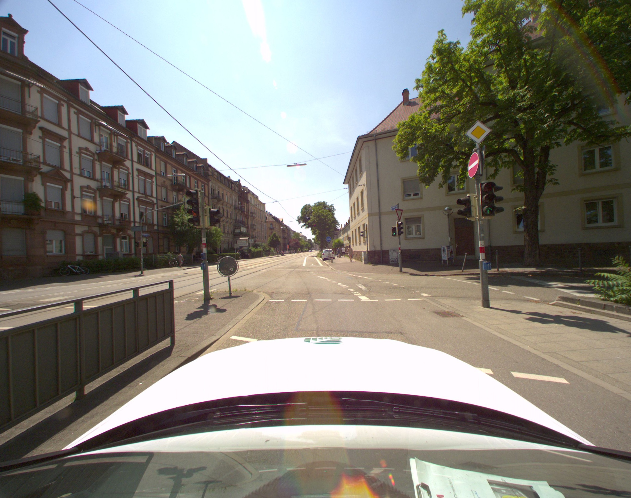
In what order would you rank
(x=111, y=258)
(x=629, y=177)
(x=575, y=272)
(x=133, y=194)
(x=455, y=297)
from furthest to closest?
(x=133, y=194) → (x=111, y=258) → (x=629, y=177) → (x=575, y=272) → (x=455, y=297)

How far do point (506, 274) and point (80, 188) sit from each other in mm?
33509

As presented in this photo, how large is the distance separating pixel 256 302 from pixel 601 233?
1866 cm

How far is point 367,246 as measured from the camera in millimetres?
19534

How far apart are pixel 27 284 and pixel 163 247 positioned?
1862 cm

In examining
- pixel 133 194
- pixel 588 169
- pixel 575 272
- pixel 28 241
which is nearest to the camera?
pixel 575 272

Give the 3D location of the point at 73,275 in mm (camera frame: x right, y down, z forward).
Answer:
(-20562, 2260, 19666)

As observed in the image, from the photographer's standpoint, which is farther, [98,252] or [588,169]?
[98,252]

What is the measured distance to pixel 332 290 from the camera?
861cm

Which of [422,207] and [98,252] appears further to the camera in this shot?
[98,252]

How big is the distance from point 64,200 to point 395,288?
91.9 feet

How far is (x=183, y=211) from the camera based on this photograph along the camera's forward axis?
3342 cm

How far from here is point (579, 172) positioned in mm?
13531

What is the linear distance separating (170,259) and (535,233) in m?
32.5

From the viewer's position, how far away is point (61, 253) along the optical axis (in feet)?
66.3

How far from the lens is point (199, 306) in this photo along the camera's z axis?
21.3ft

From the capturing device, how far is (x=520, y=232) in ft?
49.4

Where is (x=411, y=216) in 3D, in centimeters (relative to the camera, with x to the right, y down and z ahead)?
(707, -238, 1819)

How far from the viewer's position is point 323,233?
48939 millimetres

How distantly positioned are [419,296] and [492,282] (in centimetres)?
365

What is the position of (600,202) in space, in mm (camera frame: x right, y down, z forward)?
(15679, -2490, 13195)

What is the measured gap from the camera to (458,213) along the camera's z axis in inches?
235

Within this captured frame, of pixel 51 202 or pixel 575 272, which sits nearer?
pixel 575 272
